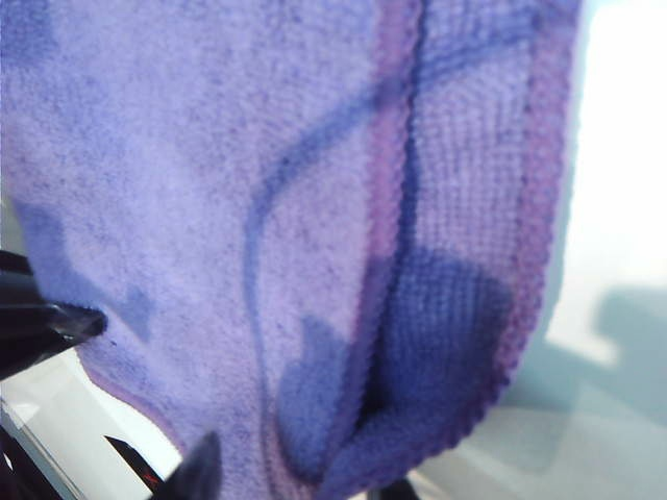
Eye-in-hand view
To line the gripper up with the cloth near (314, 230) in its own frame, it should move 0.4 cm right and 3.7 cm up.
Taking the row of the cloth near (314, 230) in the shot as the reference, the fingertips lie below it.
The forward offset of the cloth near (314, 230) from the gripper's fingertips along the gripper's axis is 1.7 cm.
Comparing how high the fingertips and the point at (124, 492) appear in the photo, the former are higher.
